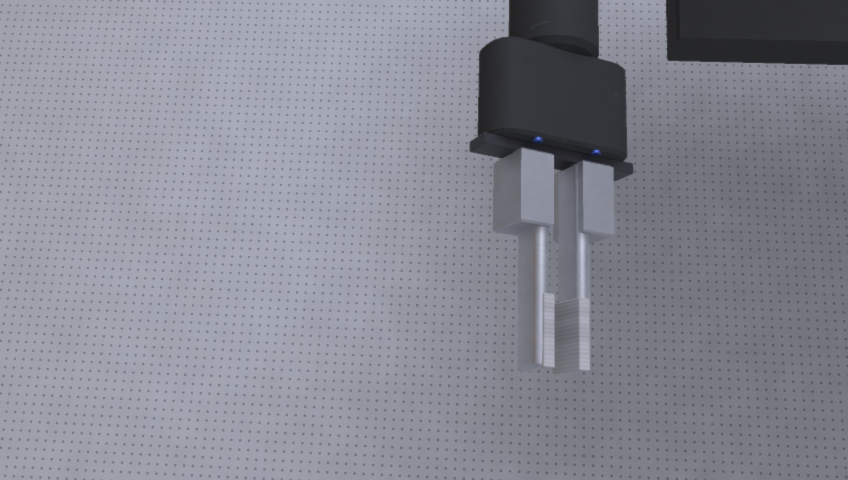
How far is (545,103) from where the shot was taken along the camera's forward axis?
445 mm

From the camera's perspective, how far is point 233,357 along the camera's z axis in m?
1.148

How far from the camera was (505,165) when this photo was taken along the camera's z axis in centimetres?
44.8

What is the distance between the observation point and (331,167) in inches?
47.55

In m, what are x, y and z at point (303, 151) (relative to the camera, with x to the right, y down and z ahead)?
(-0.159, -0.117, 1.215)

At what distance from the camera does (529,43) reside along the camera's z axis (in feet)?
1.471

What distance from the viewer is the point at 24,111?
4.089 feet

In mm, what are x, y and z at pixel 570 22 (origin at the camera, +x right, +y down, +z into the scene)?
(72, -107, 454)

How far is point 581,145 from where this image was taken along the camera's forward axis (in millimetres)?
451

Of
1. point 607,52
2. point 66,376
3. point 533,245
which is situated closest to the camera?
point 533,245

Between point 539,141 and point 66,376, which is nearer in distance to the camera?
point 539,141

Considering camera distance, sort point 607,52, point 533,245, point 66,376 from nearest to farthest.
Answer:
point 533,245 < point 66,376 < point 607,52

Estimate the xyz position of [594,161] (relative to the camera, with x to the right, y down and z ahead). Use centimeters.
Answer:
(8.5, -3.9, 46.2)

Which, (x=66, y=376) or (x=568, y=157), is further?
(x=66, y=376)

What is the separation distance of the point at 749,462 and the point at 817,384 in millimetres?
128

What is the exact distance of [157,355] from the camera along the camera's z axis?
1.152 metres

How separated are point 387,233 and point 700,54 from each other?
2.132 ft

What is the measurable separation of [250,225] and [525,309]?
2.646 ft

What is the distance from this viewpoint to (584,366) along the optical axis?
42.8cm

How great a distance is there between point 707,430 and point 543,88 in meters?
0.774

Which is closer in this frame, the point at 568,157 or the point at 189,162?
the point at 568,157

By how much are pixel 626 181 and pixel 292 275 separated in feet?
1.458

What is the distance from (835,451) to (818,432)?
0.028 m
